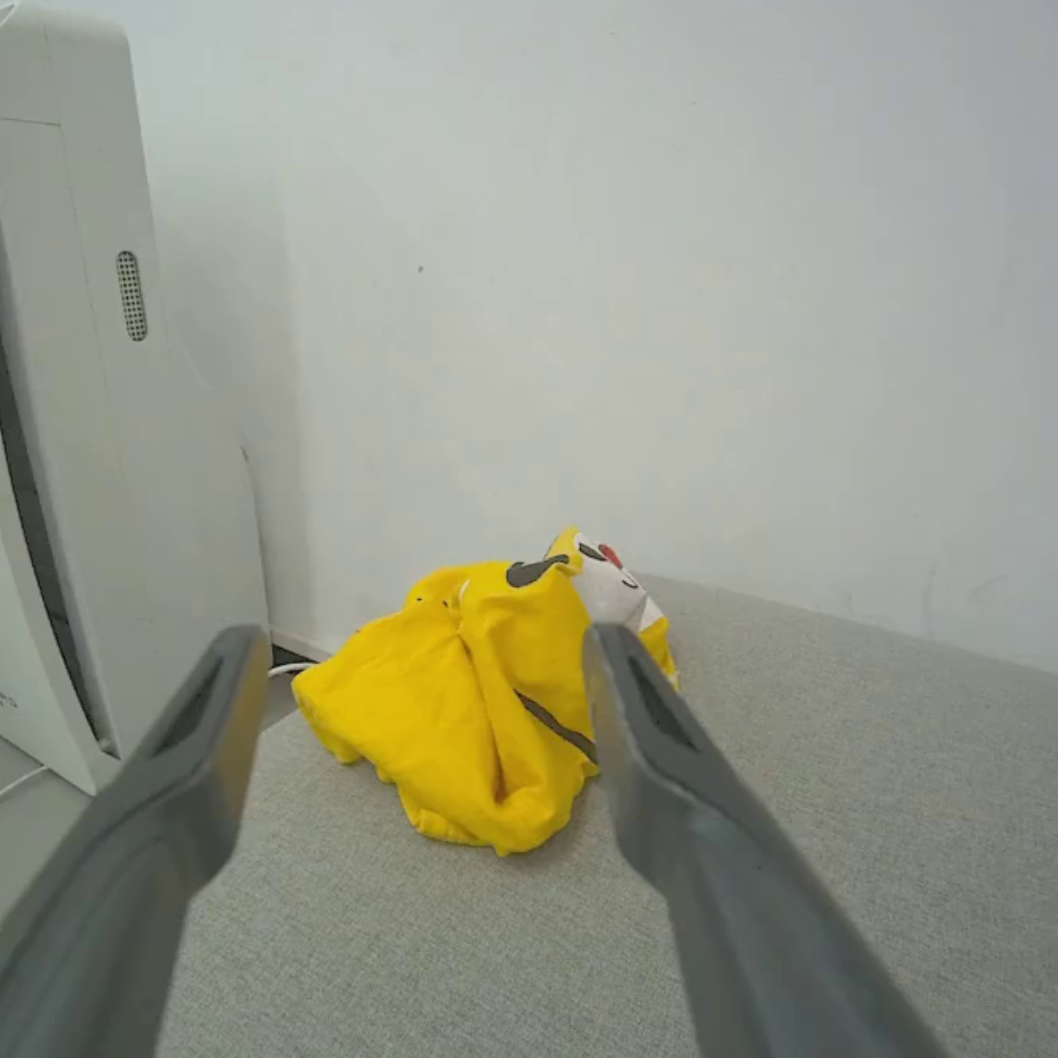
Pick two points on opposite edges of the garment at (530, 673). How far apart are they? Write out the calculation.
Actual size ≈ 15.3 cm
Endpoints: (390, 782), (640, 589)
Apparent size = √((640 − 390)² + (782 − 589)²) = 316 px
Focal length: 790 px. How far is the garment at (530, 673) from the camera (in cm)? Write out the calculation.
Distance from the camera = focal length × actual size ÷ apparent size = 790 × 15.3 ÷ 316 = 38.2 cm
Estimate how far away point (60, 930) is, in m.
0.060
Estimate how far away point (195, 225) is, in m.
1.009
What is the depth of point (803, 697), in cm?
40.9
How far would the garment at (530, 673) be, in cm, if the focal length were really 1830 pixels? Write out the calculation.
Distance from the camera = focal length × actual size ÷ apparent size = 1830 × 15.3 ÷ 316 = 88.6 cm
